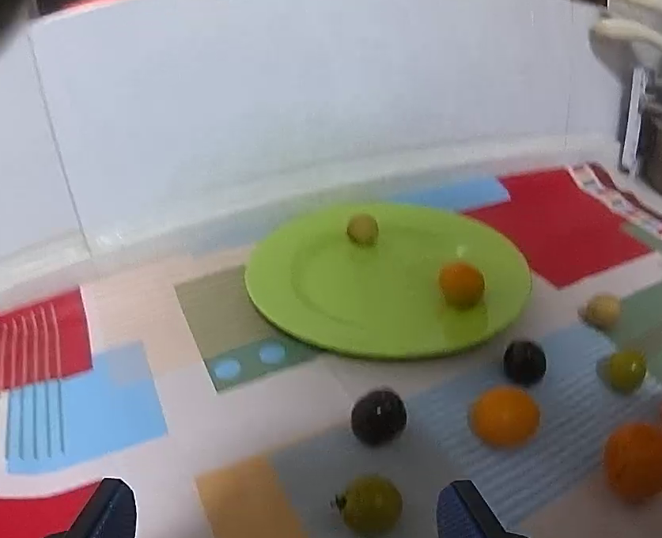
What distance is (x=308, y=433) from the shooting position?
25.3 cm

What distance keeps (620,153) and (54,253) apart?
2.417 feet

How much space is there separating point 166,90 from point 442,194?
0.948 ft

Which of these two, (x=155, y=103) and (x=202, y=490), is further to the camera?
(x=155, y=103)

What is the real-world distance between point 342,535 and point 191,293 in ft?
0.782

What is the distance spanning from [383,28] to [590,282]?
288mm

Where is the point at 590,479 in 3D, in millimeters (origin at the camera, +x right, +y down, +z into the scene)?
(141, 103, 213)

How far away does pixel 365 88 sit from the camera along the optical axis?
436 mm

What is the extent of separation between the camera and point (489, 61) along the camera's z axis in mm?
481

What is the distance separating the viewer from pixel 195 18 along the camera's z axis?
0.341m

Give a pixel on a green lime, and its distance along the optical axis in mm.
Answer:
(371, 504), 190 mm

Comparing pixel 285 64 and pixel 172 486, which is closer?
pixel 172 486

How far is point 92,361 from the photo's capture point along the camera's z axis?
31.3 cm

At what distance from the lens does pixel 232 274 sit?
39.7 centimetres

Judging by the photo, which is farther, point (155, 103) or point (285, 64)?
point (285, 64)

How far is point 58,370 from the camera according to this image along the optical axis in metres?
0.303

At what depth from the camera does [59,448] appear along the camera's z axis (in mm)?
243

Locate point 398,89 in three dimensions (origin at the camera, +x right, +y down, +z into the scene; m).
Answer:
(0.067, -0.178, 0.451)
